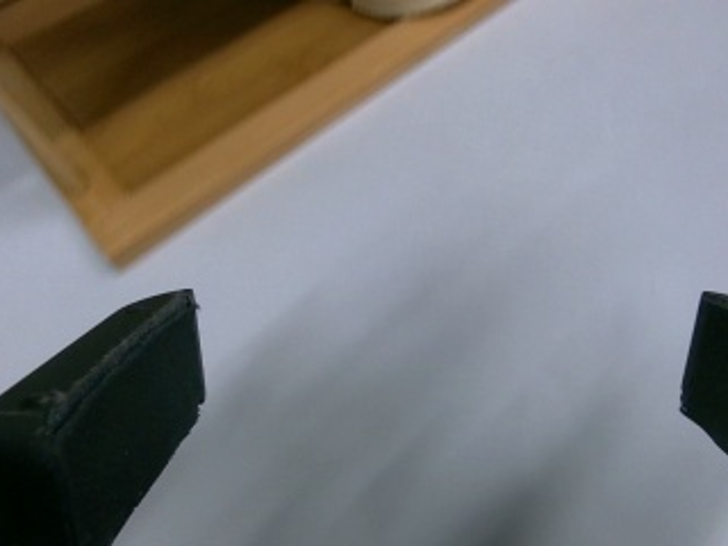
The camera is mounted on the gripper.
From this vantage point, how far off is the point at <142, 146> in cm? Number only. 21.0
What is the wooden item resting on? A plain whitish surface
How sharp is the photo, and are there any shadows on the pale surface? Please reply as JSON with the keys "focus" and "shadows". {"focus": "somewhat blurry", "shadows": true}
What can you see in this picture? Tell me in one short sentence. A wooden tray or box with a pale object partly in view, on a whitish surface, with dark gripper fingers at the sides.
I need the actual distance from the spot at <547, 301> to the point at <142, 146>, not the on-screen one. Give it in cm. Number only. 17.2
